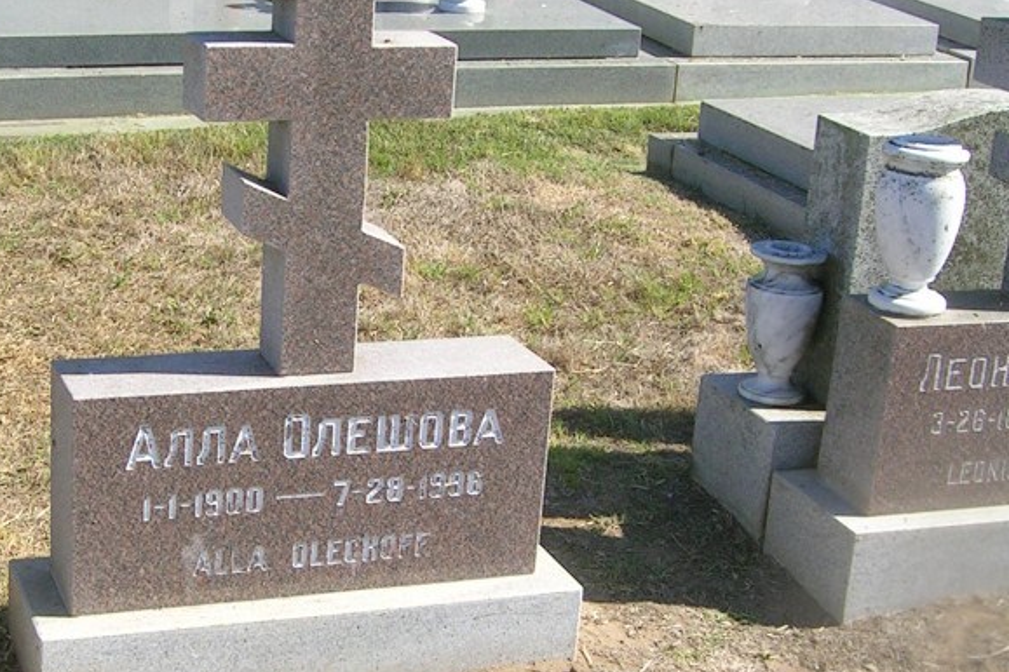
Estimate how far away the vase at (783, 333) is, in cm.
344.2
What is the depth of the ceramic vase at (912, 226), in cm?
307.2
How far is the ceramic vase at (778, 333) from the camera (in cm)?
344.2
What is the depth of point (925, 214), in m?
2.998
